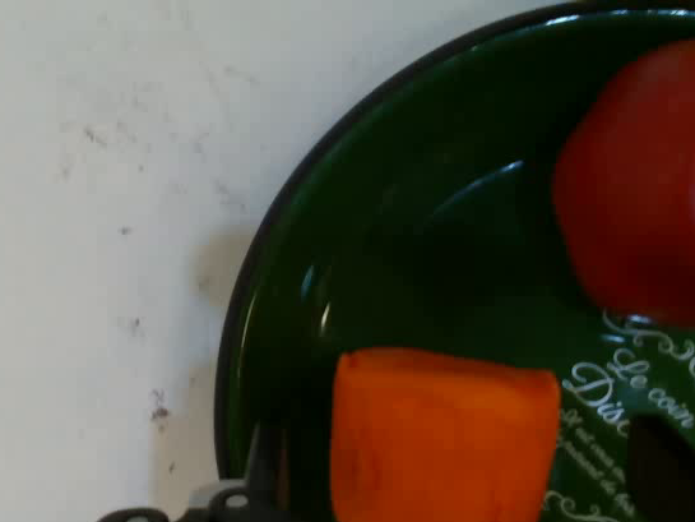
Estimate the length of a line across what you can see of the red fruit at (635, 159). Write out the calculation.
True size ≈ 6.6 cm
Opposite edges: (635, 63), (635, 313)
Apparent size = 313 - 63 = 250 px
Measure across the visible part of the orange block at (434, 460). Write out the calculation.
True size ≈ 5.4 cm
Opposite edges: (331, 446), (547, 477)
Apparent size = sqrt((547 - 331)^2 + (477 - 446)^2) = 218 px
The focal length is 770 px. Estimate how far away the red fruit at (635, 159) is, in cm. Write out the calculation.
Depth = focal length * true size / apparent size = 770 * 6.6 / 250 = 20.3 cm
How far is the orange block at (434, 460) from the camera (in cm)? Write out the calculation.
Depth = focal length * true size / apparent size = 770 * 5.4 / 218 = 19.1 cm
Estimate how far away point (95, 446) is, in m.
0.257
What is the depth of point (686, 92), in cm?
18.6
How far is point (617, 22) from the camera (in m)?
0.214
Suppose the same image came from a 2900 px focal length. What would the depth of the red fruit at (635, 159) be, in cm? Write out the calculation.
Depth = focal length * true size / apparent size = 2900 * 6.6 / 250 = 76.6 cm
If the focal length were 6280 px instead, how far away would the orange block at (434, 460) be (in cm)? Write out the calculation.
Depth = focal length * true size / apparent size = 6280 * 5.4 / 218 = 155.6 cm
